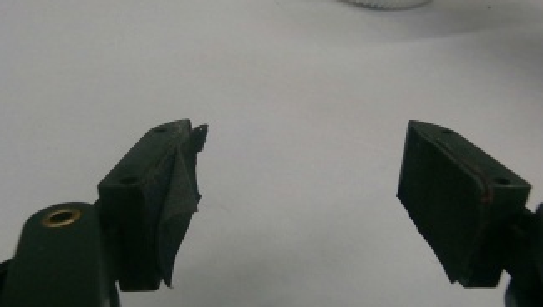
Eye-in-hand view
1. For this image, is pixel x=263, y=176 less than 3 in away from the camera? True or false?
false
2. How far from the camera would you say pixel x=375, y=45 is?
In camera coordinates, pixel x=375, y=45 has a depth of 10.9 in.
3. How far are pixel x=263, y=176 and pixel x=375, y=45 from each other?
A straight line from pixel x=263, y=176 to pixel x=375, y=45 would be 6.3 in long.
